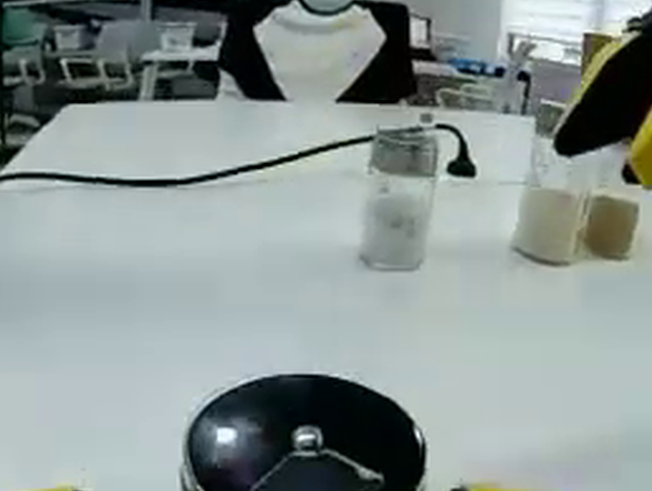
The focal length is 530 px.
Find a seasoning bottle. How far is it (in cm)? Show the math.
Position in the image: (400, 150)
Endpoints: (371, 195), (434, 201)
Size in the image = √((434 − 371)² + (201 − 195)²) = 63 px
Actual size ≈ 4.3 cm
Distance = focal length × actual size / size in the image = 530 × 4.3 / 63 = 36.2 cm
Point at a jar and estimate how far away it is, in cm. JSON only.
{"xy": [304, 466], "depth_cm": 8.2}
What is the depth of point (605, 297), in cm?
33.4
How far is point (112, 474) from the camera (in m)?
0.183
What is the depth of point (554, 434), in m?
0.208
